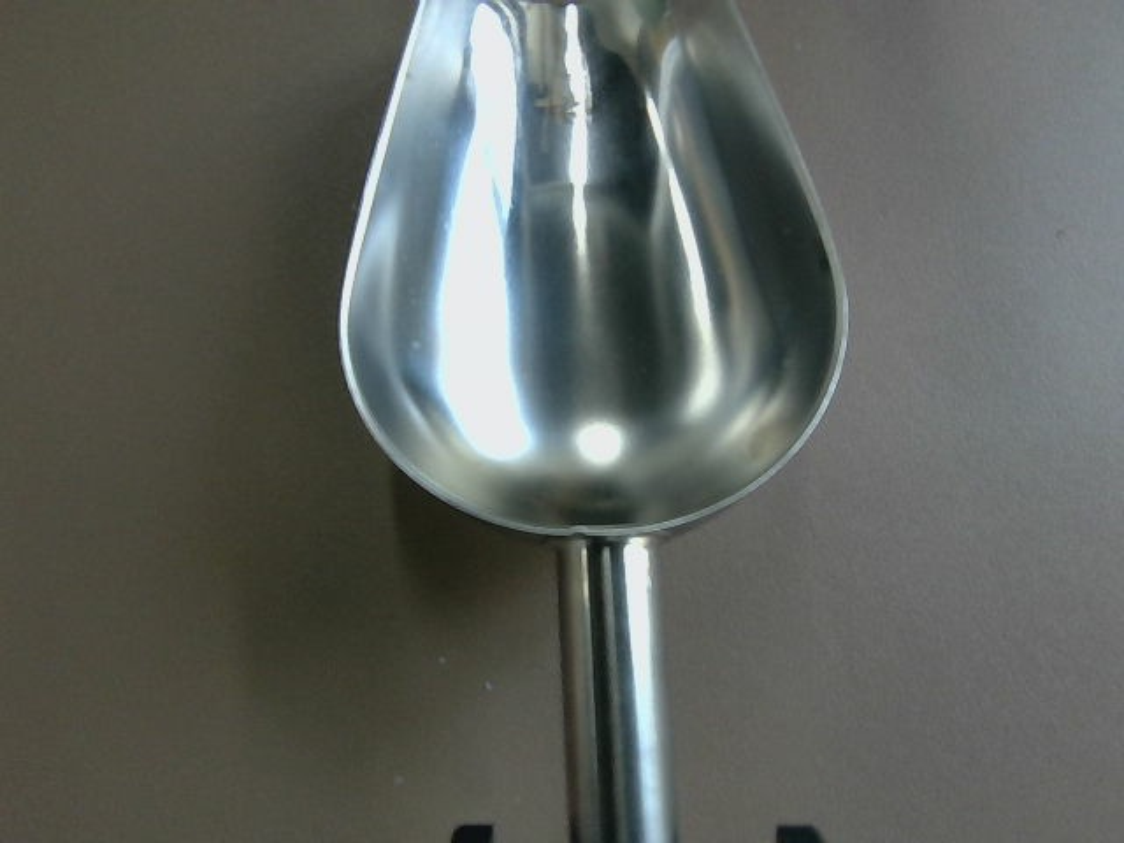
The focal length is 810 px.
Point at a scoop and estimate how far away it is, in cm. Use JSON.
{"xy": [594, 308], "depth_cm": 18.1}
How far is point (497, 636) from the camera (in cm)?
18.5
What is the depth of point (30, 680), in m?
0.185
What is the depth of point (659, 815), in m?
0.150
